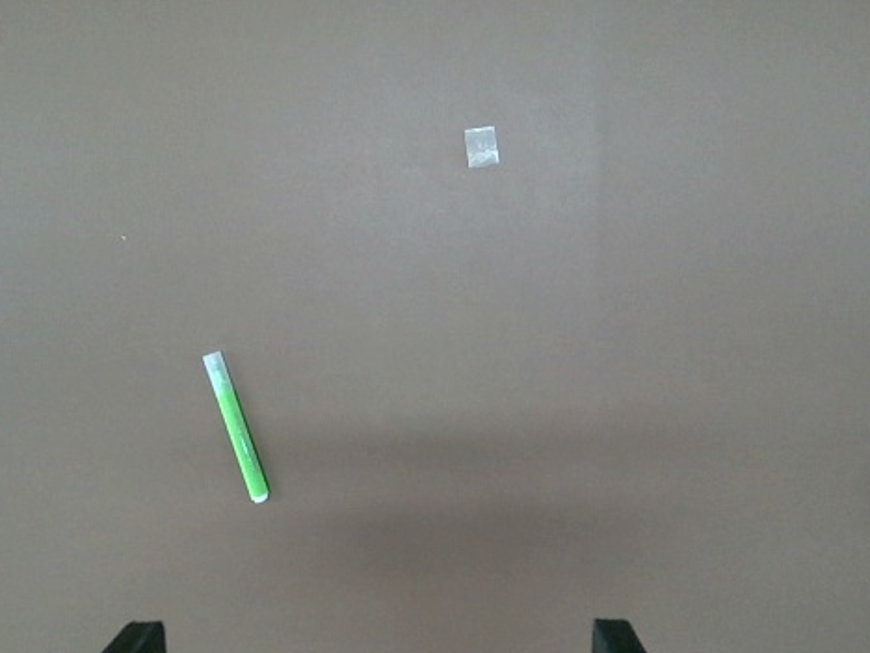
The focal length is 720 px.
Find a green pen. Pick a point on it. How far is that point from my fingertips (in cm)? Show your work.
Where the fingertips would meet: at (380, 636), depth ~ 16.4 cm
Green pen: at (237, 428), depth ~ 59.3 cm
Ahead = object depth - fingertip depth = 59.3 - 16.4 = 42.9 cm
Right of the fingertips ~ -14.5 cm
Down from the fingertips ~ -0.8 cm
Total distance = sqrt(ahead**2 + right**2 + down**2) = sqrt(42.9**2 + (-14.5)**2 + (-0.8)**2) = 45.3 cm
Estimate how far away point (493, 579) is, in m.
0.616
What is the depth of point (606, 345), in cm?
58.0
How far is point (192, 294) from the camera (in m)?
0.589
